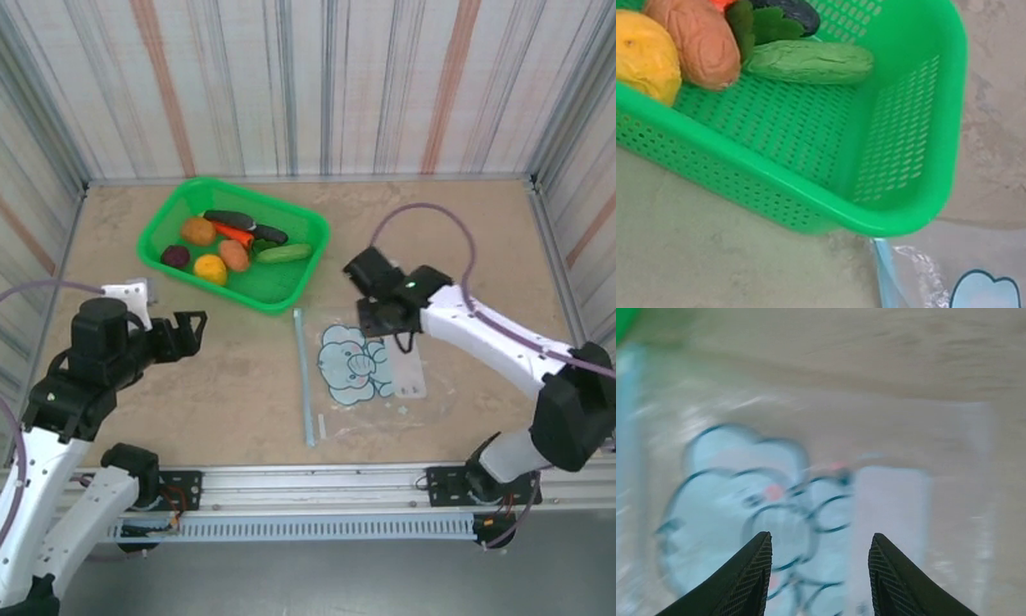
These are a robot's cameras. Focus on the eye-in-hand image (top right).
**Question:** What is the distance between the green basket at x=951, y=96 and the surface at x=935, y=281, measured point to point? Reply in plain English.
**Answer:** In the real scene, the green basket at x=951, y=96 and the surface at x=935, y=281 are separated by 15 cm, point to point.

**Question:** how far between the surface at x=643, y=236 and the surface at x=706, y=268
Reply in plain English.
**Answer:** distance from the surface at x=643, y=236 to the surface at x=706, y=268 is roughly 5 cm

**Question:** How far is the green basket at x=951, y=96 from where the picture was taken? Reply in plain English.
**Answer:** The distance from the camera to the green basket at x=951, y=96 is 38 cm.

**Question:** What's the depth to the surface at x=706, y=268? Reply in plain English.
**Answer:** Relative to the camera, the surface at x=706, y=268 sits at a depth of 33 cm.

